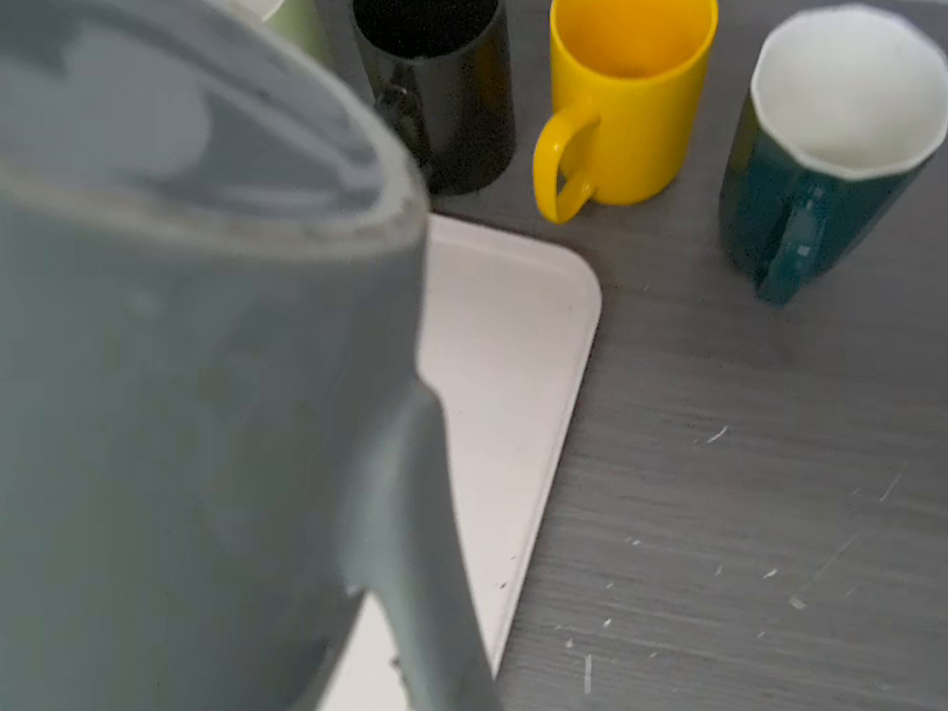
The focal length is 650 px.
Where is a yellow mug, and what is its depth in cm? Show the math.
Location: (636, 3)
Edges: (552, 79), (699, 96)
Apparent span = √((699 − 552)² + (96 − 79)²) = 148 px
Physical span ≈ 7.3 cm
Distance = focal length × physical span / apparent span = 650 × 7.3 / 148 = 32.1 cm
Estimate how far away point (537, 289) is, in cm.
38.0
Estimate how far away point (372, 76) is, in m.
0.33
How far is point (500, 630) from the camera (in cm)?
32.7
